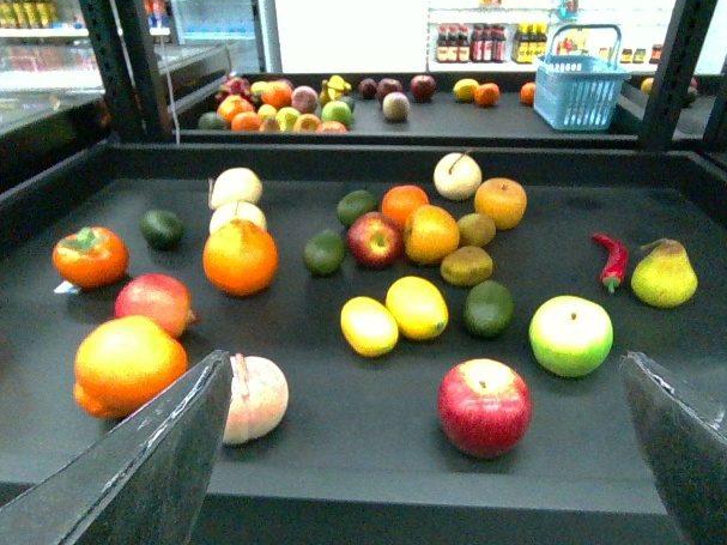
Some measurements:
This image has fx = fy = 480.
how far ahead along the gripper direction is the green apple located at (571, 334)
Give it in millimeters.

321 millimeters.

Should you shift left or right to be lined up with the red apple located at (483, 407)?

Right.

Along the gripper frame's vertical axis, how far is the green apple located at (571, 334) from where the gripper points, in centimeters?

Down 24.7 centimeters.

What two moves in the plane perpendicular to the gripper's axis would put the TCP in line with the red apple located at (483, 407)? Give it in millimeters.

Right 76 millimeters, down 240 millimeters.

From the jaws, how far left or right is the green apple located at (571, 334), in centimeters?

Right 19.0 centimeters.

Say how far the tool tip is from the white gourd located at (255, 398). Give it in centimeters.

35.8 centimeters.

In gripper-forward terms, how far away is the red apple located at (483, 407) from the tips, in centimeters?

21.4 centimeters.

